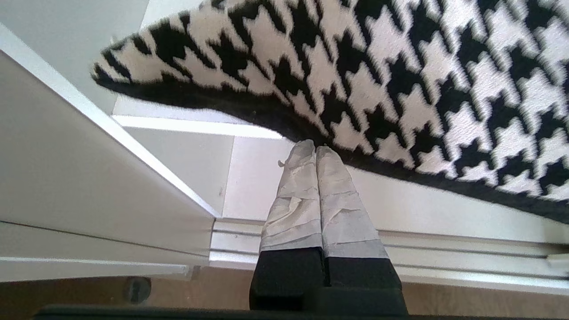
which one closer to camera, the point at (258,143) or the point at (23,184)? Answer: The point at (23,184).
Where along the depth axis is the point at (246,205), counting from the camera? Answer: 0.638 m.
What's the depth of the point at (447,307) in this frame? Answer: 0.661 m.
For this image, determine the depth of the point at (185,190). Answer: 0.405 m.
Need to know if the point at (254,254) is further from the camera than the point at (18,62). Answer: Yes.
